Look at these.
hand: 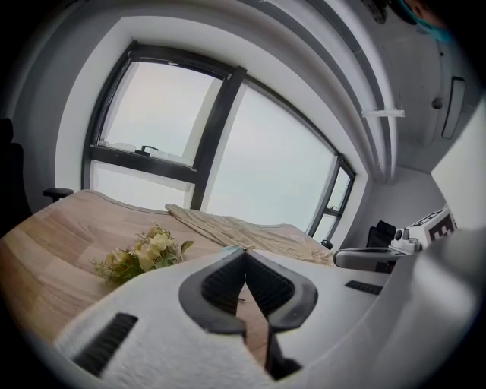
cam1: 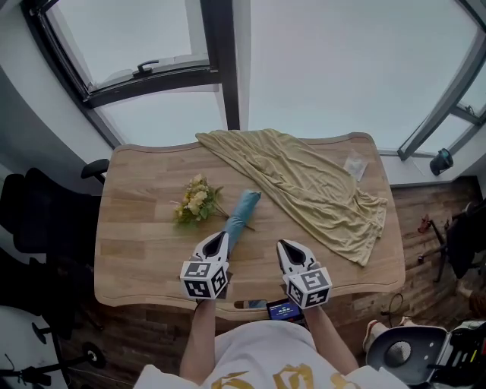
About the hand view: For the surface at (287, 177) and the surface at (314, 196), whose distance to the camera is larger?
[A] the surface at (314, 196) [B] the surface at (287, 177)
A

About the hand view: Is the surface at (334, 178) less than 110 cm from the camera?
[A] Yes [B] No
B

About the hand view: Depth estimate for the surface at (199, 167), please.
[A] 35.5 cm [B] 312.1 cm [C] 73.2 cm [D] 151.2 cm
C

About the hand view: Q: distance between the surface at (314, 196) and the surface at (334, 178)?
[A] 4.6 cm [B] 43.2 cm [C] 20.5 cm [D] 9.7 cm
B

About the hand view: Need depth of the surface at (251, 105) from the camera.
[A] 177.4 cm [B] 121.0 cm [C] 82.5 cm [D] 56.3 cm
C

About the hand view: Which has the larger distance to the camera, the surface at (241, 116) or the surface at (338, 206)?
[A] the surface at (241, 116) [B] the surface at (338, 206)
B

